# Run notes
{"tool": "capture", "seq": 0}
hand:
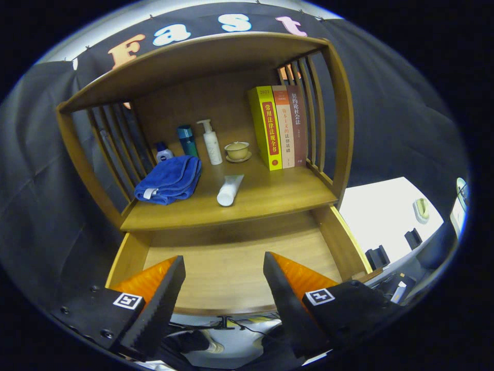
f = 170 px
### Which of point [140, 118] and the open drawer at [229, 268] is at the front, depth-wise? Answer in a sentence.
Out of point [140, 118] and the open drawer at [229, 268], closest to the camera is the open drawer at [229, 268].

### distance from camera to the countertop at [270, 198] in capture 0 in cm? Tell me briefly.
The depth of the countertop at [270, 198] in capture 0 is 37.0cm.

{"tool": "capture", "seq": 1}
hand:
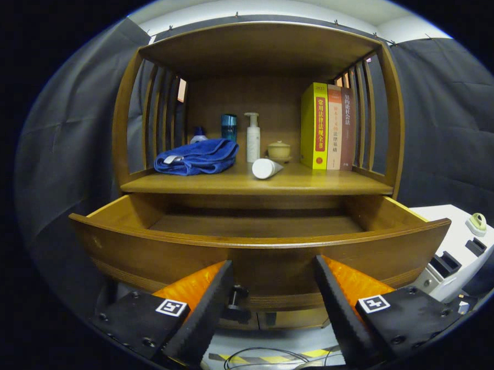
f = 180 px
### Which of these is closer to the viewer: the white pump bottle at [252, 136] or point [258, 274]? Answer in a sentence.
The white pump bottle at [252, 136] and point [258, 274] differ in depth, and the closer of them is point [258, 274].

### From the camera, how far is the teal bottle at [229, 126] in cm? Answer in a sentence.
The z-distance from the camera to the teal bottle at [229, 126] is 54.0cm.

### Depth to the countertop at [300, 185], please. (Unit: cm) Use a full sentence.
The distance between the camera and the countertop at [300, 185] comes out to 28.1cm.

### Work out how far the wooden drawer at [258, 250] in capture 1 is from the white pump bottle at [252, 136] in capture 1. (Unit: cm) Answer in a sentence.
The segment joining the wooden drawer at [258, 250] in capture 1 and the white pump bottle at [252, 136] in capture 1 has a length of 48.0cm.

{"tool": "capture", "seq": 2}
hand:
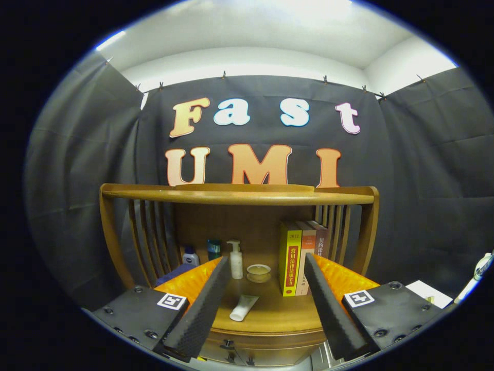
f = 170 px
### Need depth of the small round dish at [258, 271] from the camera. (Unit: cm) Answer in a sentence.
From where the picture was taken, the small round dish at [258, 271] is about 50.9cm away.

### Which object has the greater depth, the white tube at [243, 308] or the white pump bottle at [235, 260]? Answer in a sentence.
In terms of distance to the camera, between the white tube at [243, 308] and the white pump bottle at [235, 260] the larger belongs to the white pump bottle.

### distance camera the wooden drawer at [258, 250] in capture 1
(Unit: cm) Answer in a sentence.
The wooden drawer at [258, 250] in capture 1 has a depth from the camera of 13.4cm.

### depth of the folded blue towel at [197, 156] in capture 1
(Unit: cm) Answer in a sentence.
Looking through the camera, the folded blue towel at [197, 156] in capture 1 is about 38.3cm away.

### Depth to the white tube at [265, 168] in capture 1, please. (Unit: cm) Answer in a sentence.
Looking through the camera, the white tube at [265, 168] in capture 1 is about 31.1cm away.

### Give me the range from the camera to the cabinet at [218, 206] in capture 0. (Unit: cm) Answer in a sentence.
The camera sees the cabinet at [218, 206] in capture 0 at a depth of 36.8cm.

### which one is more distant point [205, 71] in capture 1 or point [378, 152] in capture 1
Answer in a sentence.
Out of point [205, 71] in capture 1 and point [378, 152] in capture 1, the one further from the camera is point [378, 152] in capture 1.

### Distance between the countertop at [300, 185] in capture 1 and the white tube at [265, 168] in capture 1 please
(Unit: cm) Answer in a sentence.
The countertop at [300, 185] in capture 1 and the white tube at [265, 168] in capture 1 sit about 7.0cm from each other.

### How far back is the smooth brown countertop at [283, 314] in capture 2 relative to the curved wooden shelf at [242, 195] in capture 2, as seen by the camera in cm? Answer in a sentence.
The depth of the smooth brown countertop at [283, 314] in capture 2 exceeds that of the curved wooden shelf at [242, 195] in capture 2 by 7.1cm.

